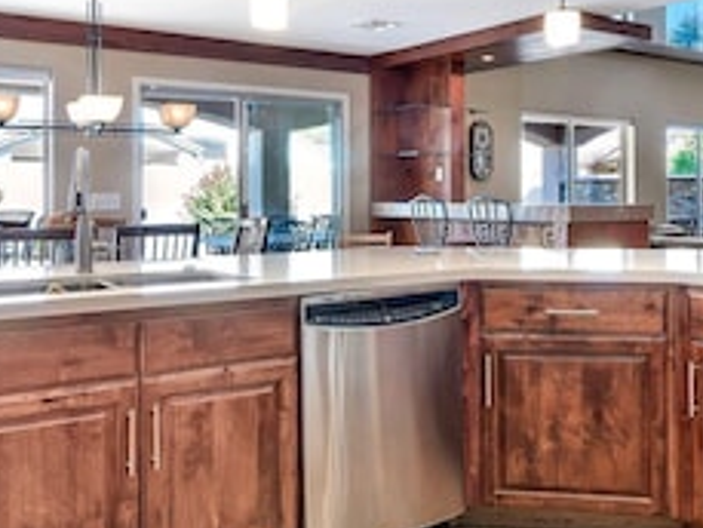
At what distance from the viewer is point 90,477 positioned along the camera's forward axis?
2.17 meters

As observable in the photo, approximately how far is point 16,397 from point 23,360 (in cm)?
9

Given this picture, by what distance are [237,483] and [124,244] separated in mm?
2301

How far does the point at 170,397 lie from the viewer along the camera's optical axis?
2271 millimetres

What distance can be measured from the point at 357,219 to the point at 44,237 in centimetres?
446

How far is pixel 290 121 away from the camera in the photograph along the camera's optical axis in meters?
7.60

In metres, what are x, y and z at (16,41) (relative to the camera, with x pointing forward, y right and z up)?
(6.29, -2.43, 1.66)

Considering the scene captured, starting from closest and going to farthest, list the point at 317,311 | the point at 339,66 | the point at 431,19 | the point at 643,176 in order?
the point at 317,311
the point at 431,19
the point at 339,66
the point at 643,176

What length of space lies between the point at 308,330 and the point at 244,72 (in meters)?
5.15

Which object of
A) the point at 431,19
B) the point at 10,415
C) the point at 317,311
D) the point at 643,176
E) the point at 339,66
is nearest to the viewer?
the point at 10,415

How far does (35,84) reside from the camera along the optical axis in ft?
20.9

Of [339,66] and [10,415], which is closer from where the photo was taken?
[10,415]

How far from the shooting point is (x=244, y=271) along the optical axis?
8.99 ft

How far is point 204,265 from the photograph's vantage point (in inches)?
116

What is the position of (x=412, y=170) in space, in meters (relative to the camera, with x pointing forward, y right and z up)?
(7.71, 0.60, 0.89)

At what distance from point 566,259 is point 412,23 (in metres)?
3.66

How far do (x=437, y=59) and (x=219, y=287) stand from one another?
17.5 feet

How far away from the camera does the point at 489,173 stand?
7950 millimetres

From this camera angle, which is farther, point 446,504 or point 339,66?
point 339,66

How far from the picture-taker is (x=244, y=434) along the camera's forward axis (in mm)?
2402

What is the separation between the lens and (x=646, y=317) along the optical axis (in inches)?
105

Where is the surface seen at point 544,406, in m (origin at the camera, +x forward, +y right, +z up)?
(2.78, 0.66, -0.47)
